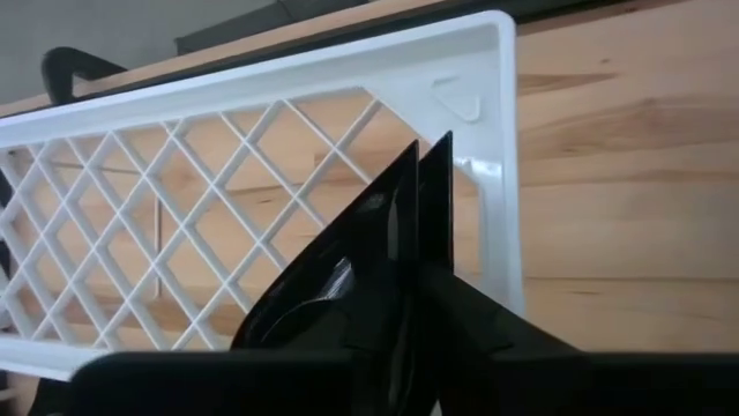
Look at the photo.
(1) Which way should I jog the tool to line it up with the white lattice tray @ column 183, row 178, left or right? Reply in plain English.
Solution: Relative to the gripper, the white lattice tray is on the left.
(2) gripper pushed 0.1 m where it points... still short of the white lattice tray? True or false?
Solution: True
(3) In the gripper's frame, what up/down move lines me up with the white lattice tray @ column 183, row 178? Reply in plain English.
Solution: The gripper's vertical error to the white lattice tray @ column 183, row 178, expressed in its own frame, is 0.048 m down.
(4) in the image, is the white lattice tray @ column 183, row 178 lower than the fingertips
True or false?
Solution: False.
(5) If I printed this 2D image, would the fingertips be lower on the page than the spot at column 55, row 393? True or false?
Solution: False.
